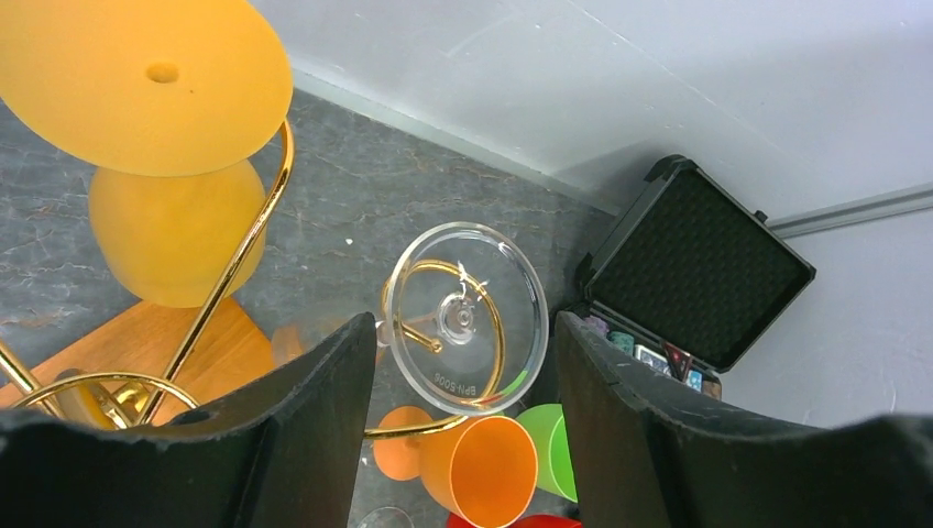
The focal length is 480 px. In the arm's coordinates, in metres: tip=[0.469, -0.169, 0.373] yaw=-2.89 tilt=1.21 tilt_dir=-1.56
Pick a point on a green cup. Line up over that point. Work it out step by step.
Green cup: pixel (542, 418)
Where the gripper would land: (433, 332)
Offset right in the picture ≈ 0.217 m
Offset up in the picture ≈ -0.043 m
Picture right, in the arm's axes = (cos(yaw), sin(yaw)) = (cos(-2.89), sin(-2.89)) = (-0.969, -0.249)
Picture up, in the arm's axes = (-sin(yaw), cos(yaw)) = (0.249, -0.969)
Move = offset right · picture right + offset up · picture up = 0.217 · (-0.969, -0.249) + (-0.043) · (0.249, -0.969) = (-0.221, -0.012) m
Goal = tip + move = (0.469, -0.169) + (-0.221, -0.012) = (0.248, -0.181) m
Length of the move = √((-0.221)² + (-0.012)²) = 0.221 m
Already lined up (within 0.02 m)? 0.221 ≥ 0.02, so no
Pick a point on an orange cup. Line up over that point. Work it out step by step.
Orange cup: pixel (478, 461)
Where the gripper would land: (433, 332)
Offset right in the picture ≈ 0.165 m
Offset up in the picture ≈ -0.078 m
Picture right, in the arm's axes = (cos(yaw), sin(yaw)) = (cos(-2.89), sin(-2.89)) = (-0.969, -0.249)
Picture up, in the arm's axes = (-sin(yaw), cos(yaw)) = (0.249, -0.969)
Move = offset right · picture right + offset up · picture up = 0.165 · (-0.969, -0.249) + (-0.078) · (0.249, -0.969) = (-0.179, 0.034) m
Goal = tip + move = (0.469, -0.169) + (-0.179, 0.034) = (0.290, -0.135) m
Length of the move = √((-0.179)² + 0.034²) = 0.182 m
Already lined up (within 0.02 m)? 0.182 ≥ 0.02, so no
